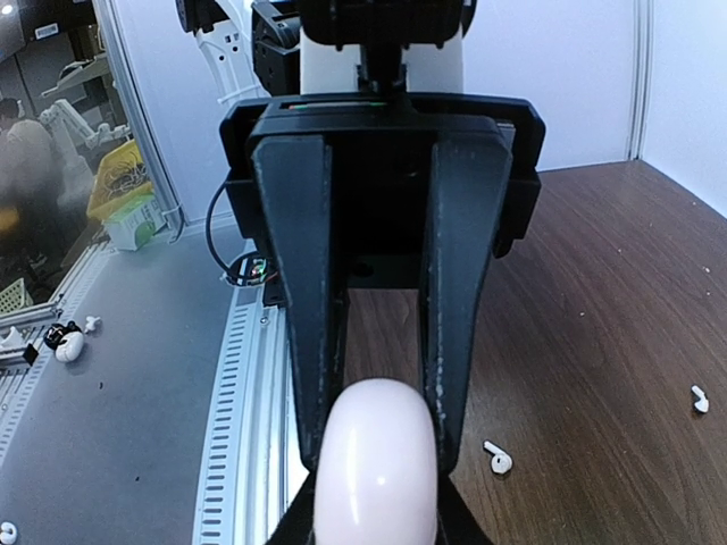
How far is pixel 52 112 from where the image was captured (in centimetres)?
86.9

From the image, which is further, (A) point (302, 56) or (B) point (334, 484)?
(A) point (302, 56)

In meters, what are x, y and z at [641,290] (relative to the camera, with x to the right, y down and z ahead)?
(0.340, 0.025, 0.399)

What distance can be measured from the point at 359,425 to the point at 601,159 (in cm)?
91.0

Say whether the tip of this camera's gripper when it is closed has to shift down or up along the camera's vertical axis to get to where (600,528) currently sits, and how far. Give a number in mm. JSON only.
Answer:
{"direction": "down", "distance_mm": 144}

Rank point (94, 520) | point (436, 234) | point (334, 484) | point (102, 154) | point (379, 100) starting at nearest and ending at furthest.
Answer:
point (334, 484) → point (436, 234) → point (379, 100) → point (94, 520) → point (102, 154)

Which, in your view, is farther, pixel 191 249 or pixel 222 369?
pixel 191 249

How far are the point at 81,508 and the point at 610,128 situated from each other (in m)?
1.096

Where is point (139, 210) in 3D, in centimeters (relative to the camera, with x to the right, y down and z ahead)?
(-45.9, -11.9, 67.2)

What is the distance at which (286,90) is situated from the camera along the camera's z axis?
19.4 cm

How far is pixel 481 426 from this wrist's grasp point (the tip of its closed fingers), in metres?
0.254

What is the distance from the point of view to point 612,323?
370 millimetres

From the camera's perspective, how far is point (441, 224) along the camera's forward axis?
0.272 feet

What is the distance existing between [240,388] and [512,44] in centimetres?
70.2

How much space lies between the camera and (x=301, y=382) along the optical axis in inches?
2.87

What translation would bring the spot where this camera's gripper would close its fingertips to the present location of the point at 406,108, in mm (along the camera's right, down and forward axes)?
(9, -99, 8)

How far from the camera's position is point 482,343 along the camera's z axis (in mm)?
386

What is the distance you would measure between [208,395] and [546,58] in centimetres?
78.1

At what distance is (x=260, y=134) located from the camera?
0.311ft

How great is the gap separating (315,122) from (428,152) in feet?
0.102

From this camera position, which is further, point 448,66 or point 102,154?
point 102,154

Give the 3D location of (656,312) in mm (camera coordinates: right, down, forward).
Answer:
(338, 50, 365)

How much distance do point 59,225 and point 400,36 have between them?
1.482m

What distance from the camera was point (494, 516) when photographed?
24.4 centimetres

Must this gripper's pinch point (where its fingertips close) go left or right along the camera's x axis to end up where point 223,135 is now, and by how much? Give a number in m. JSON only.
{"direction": "left", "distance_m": 0.047}

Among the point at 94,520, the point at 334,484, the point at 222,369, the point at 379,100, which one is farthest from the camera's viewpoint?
the point at 222,369

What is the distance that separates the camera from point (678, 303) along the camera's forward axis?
367 millimetres
